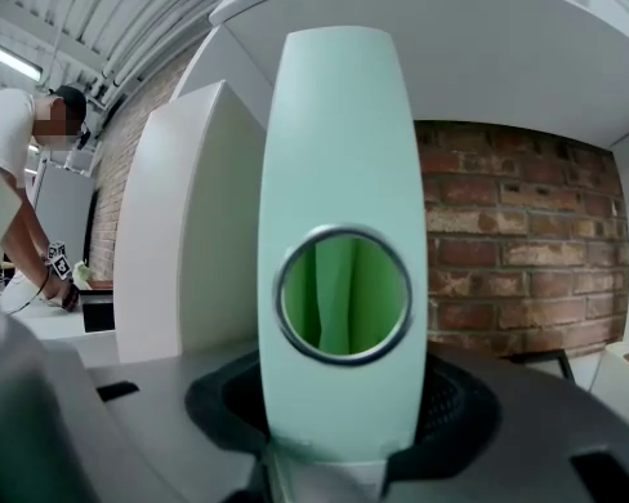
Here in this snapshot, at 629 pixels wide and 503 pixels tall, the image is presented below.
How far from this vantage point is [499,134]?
0.843 ft

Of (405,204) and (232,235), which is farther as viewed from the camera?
(232,235)

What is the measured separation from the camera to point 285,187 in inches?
2.42

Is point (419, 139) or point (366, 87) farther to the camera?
point (419, 139)

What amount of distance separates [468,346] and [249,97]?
0.531m

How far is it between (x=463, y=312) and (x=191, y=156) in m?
0.409

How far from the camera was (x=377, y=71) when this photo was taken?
0.191ft

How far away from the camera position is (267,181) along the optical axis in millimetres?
62

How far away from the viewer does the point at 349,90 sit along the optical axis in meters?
0.059

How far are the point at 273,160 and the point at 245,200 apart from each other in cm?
3.8

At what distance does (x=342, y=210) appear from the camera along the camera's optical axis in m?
0.059

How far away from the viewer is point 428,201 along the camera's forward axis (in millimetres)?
318

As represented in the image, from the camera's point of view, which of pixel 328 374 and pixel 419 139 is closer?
pixel 328 374

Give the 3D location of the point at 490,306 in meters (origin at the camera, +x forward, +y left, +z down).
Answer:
(0.264, -0.313, 0.105)

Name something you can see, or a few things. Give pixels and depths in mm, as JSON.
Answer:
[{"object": "white binder", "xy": [187, 244], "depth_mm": 65}]

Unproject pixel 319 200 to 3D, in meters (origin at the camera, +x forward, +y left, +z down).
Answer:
(0.060, -0.001, -0.016)

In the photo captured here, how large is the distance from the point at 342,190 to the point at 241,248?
0.194 feet

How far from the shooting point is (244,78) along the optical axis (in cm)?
19.3
